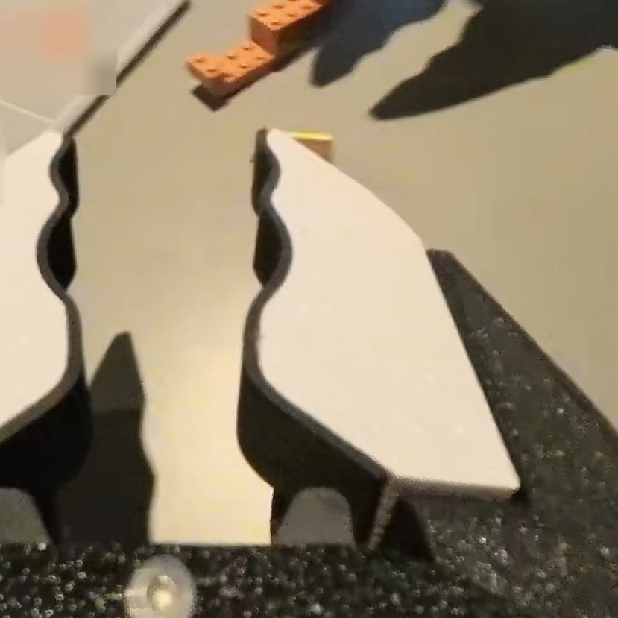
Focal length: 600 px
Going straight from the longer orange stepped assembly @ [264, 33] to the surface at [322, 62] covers 0.03 m.
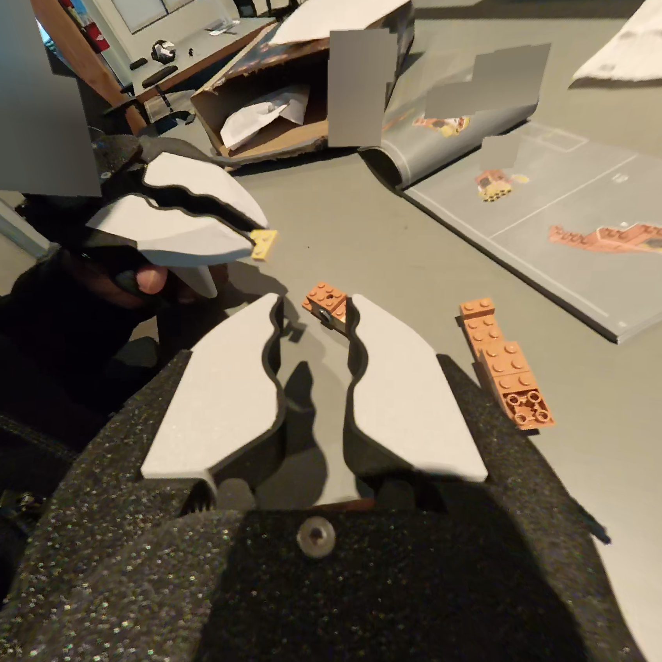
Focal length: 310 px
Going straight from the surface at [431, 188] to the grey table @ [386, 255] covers 0.08 m.
